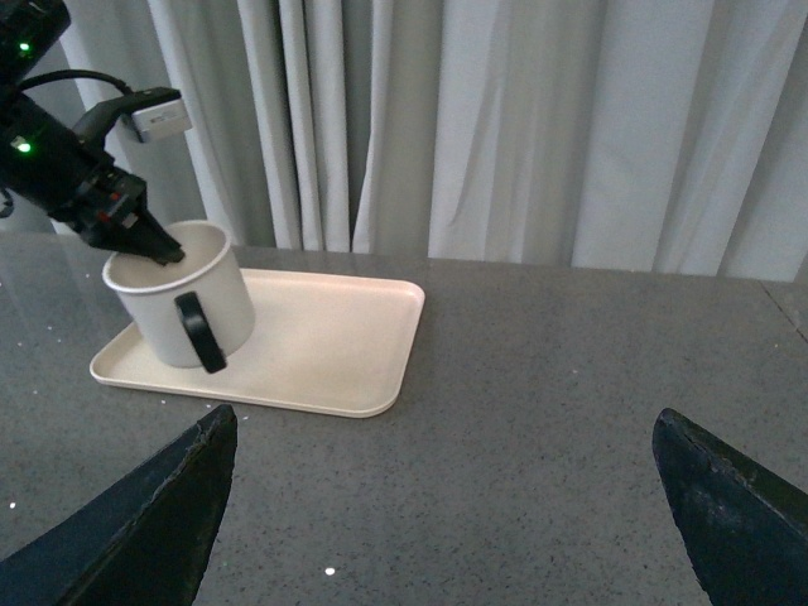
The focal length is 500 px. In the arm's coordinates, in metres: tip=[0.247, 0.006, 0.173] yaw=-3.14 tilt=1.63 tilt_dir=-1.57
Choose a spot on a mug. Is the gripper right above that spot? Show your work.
Mug: at (192, 309)
Spot straight below the gripper: below the image
Offset right in the image ~ -0.169 m
Offset up in the image ~ 0.251 m
Image right, in the arm's axes = (cos(yaw), sin(yaw)) = (cos(-3.14), sin(-3.14)) = (-1.000, -0.002)
Image up, in the arm's axes = (-sin(yaw), cos(yaw)) = (0.002, -1.000)
Move = offset right * image right + offset up * image up = -0.169 * (-1.000, -0.002) + 0.251 * (0.002, -1.000) = (0.170, -0.251) m
New position = tip + move = (0.247, 0.006) + (0.170, -0.251) = (0.417, -0.245) m
Distance to move = sqrt(0.170**2 + (-0.251)**2) = 0.303 m
Lined up (within 0.02 m)? 0.303 >= 0.02, so no
